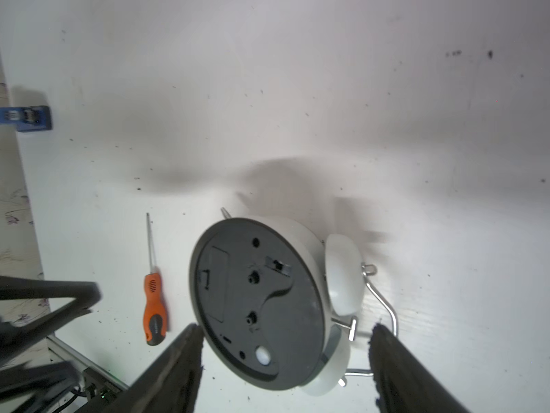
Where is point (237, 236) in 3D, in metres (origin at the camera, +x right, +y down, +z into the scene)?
(-0.025, 0.019, 0.157)

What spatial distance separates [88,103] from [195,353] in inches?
14.95

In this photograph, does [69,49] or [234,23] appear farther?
[69,49]

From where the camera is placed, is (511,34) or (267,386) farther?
(267,386)

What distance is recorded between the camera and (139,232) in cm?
31.1

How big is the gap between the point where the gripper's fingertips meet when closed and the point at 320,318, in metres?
0.045

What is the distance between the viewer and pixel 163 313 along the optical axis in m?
0.298

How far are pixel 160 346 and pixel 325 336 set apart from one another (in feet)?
0.960

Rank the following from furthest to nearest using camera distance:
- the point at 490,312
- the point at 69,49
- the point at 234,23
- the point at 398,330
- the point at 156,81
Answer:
1. the point at 69,49
2. the point at 156,81
3. the point at 234,23
4. the point at 398,330
5. the point at 490,312

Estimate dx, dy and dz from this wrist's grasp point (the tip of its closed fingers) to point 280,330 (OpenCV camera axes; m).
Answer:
(0.001, 0.024, 0.053)

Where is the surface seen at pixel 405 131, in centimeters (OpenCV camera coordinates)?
(8.4, -4.4, 14.6)

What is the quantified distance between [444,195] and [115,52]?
369mm

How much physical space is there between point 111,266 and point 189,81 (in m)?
0.293

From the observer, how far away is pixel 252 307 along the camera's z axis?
0.520ft

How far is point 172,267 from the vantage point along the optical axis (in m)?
0.288

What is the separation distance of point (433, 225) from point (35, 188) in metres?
0.673

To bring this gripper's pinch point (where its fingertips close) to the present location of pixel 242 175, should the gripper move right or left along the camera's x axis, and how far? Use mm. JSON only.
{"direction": "left", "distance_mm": 32}

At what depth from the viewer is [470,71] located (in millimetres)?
127

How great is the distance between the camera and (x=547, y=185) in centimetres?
11.8

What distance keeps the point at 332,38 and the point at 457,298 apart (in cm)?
18.1

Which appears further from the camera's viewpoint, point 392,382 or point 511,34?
point 511,34

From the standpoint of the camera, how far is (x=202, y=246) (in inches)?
6.94

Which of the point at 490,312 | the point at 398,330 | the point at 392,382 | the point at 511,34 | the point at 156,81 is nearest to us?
the point at 392,382

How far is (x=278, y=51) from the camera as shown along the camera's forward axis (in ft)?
0.589

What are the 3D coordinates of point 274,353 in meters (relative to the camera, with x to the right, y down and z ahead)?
(0.000, 0.091, 0.154)

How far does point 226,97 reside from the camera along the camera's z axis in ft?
0.688

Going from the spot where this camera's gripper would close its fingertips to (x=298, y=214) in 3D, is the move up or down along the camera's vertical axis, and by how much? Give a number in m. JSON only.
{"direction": "up", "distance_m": 0.044}
